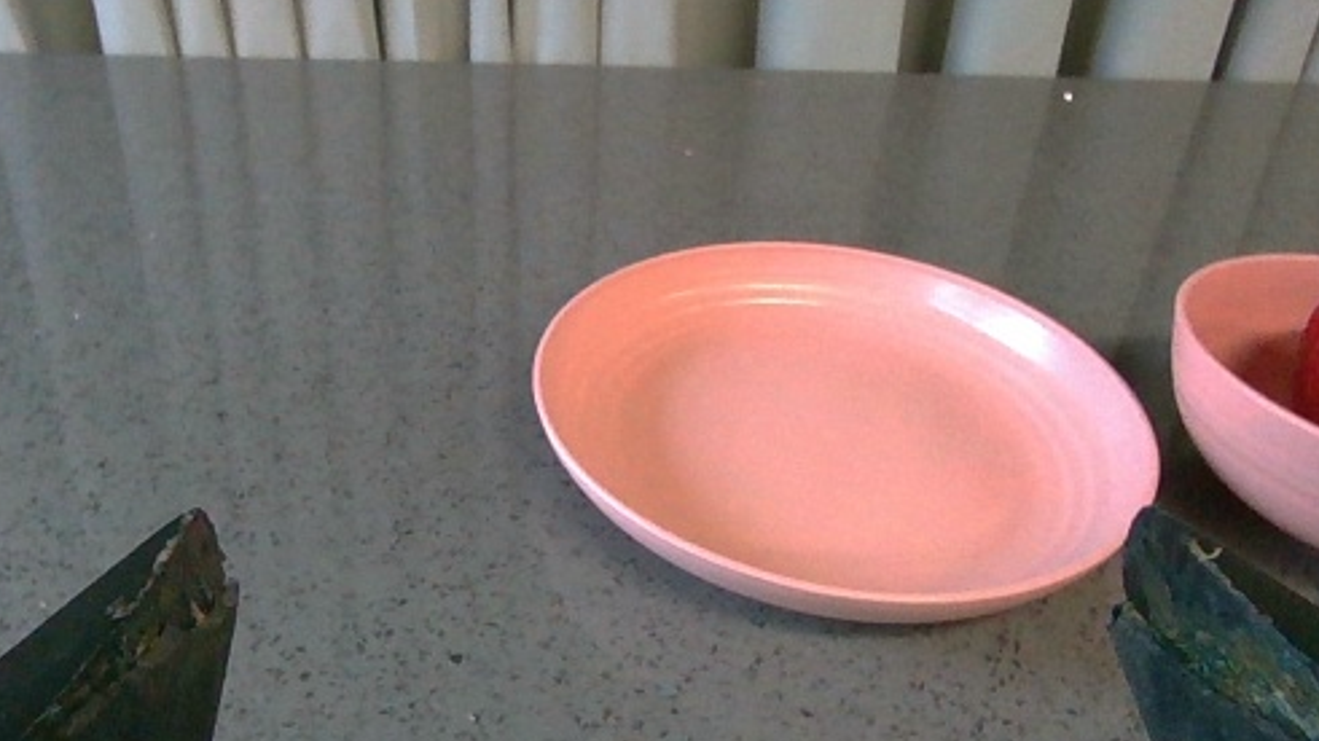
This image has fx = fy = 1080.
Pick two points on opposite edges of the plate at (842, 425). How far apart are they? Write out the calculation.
Real size ~ 18.6 cm
Edges: (532, 371), (1153, 495)
Apparent size = sqrt((1153 - 532)**2 + (495 - 371)**2) = 633 px
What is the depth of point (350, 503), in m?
0.333
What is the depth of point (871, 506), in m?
0.331
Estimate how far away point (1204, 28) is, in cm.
70.5
